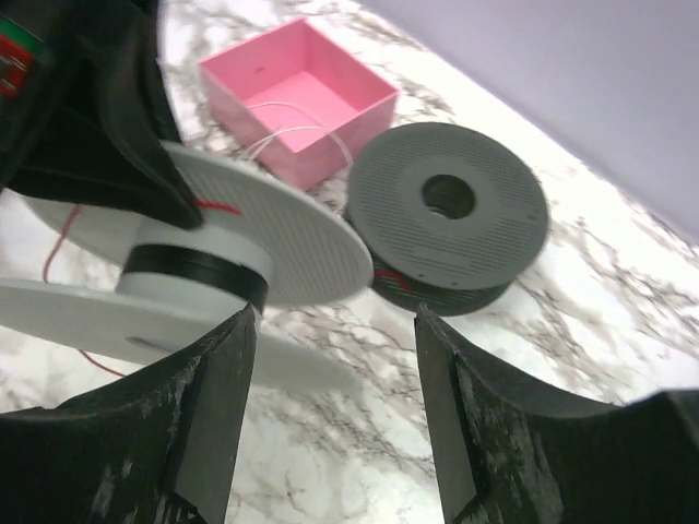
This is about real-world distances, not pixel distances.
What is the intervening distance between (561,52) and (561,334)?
33.6 centimetres

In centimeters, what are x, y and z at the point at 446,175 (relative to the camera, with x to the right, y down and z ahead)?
(9.4, -9.0, 43.1)

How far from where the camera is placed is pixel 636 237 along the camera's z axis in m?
0.500

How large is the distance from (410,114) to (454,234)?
241mm

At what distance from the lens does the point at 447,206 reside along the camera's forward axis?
1.542 feet

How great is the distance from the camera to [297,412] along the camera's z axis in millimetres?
369

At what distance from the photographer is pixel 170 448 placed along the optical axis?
0.080 meters

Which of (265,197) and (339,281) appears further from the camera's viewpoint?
(339,281)

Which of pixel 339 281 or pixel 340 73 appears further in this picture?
pixel 340 73

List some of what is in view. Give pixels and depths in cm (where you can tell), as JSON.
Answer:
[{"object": "short red strand", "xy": [220, 206]}, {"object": "white spool", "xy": [252, 234], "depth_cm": 22.1}]

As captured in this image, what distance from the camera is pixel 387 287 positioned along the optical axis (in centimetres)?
42.9

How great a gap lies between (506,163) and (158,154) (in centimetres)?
37.2

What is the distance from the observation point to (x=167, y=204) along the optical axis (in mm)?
191

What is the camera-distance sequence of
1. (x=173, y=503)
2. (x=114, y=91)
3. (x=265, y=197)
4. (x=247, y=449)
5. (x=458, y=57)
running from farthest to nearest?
(x=458, y=57) → (x=247, y=449) → (x=265, y=197) → (x=114, y=91) → (x=173, y=503)

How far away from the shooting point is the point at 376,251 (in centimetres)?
37.8

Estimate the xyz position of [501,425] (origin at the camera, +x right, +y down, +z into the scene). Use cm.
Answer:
(2.3, 2.5, 6.5)

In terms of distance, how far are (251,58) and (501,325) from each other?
414 mm

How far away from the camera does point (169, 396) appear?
80 millimetres
